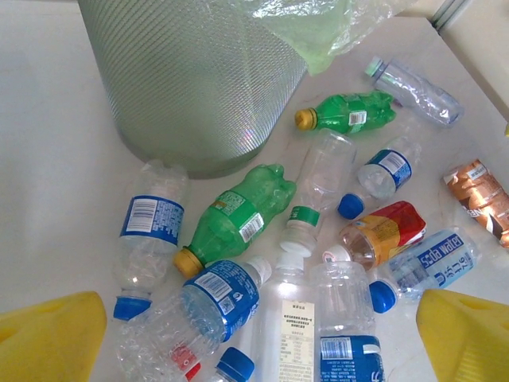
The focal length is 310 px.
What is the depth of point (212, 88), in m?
0.251
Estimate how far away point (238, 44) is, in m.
0.212
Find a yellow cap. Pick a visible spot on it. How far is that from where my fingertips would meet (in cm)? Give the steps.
Where the fingertips would meet: pixel (260, 307), depth ≈ 9.4 cm
Yellow cap: pixel (188, 263), depth ≈ 30.2 cm
Ahead = object depth - fingertip depth = 30.2 - 9.4 = 20.8 cm
Right of the fingertips ≈ -6.6 cm
Down from the fingertips ≈ 3.5 cm
Total distance = √(ahead² + right² + down²) = √(20.8² + (-6.6)² + 3.5²) = 22.1 cm
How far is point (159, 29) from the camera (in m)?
0.206
